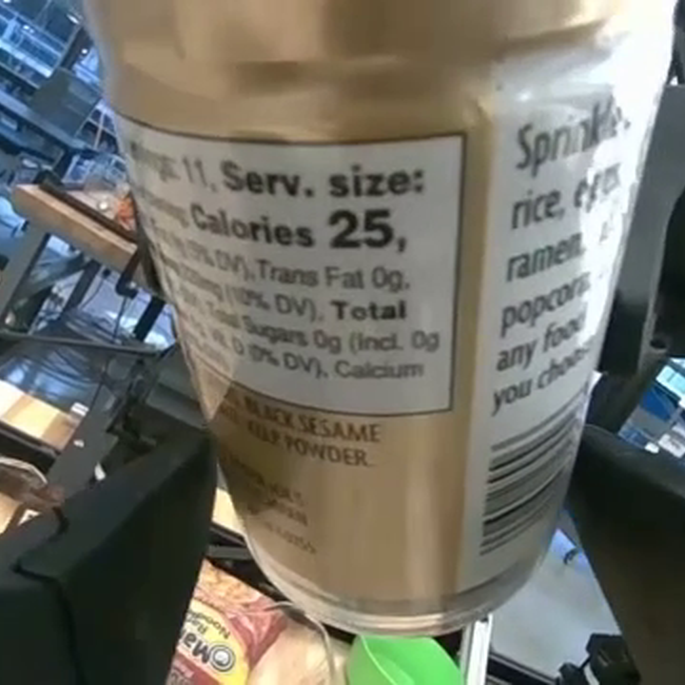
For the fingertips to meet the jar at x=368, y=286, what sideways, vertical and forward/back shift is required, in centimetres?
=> Looks like 0.7 cm left, 4.0 cm up and 3.6 cm back.
